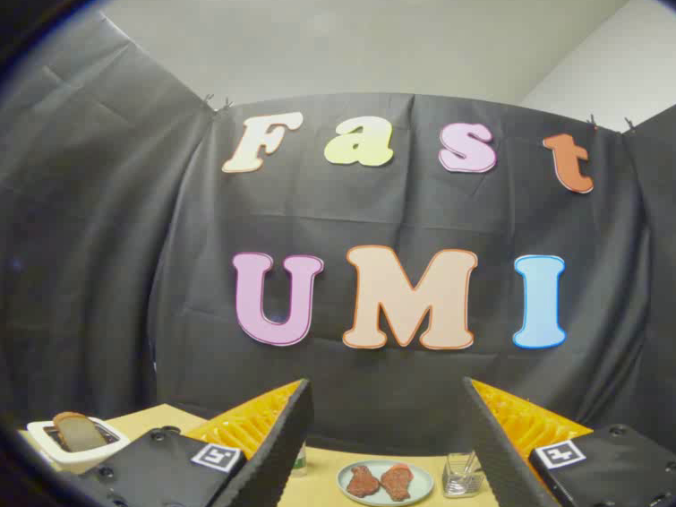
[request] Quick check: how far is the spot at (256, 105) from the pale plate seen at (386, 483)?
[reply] 151.4 cm
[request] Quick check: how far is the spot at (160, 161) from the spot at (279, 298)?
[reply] 77.9 cm
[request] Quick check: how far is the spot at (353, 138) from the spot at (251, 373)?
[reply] 90.9 cm
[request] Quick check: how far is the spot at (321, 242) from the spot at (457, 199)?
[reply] 41.3 cm
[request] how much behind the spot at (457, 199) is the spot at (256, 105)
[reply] 32.1 cm
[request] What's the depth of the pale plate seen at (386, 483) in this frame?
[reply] 41.9 cm
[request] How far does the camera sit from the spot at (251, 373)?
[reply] 77.9 cm
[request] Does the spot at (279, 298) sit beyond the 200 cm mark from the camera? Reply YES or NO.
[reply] NO
